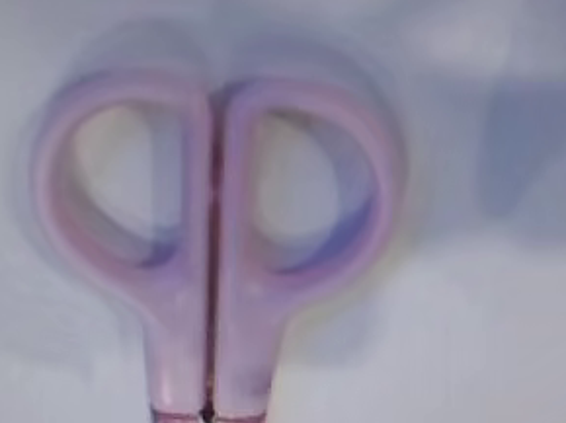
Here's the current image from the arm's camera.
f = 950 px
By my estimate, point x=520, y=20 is 133 mm from the camera.
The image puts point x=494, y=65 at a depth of 136 mm.
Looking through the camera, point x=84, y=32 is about 134 mm away.
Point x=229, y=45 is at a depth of 135 mm.
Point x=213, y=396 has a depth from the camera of 152 mm.
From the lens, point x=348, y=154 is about 141 mm away.
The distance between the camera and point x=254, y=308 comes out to 146 mm.
